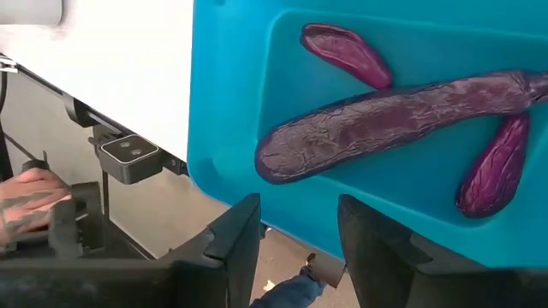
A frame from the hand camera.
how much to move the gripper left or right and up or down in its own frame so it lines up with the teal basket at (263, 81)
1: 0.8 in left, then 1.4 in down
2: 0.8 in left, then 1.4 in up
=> 2
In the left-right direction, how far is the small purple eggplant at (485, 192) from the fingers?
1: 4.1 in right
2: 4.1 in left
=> 1
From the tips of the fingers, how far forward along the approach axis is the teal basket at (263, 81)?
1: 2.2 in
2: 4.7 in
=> 2
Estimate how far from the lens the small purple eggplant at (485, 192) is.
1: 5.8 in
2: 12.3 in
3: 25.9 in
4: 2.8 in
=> 1
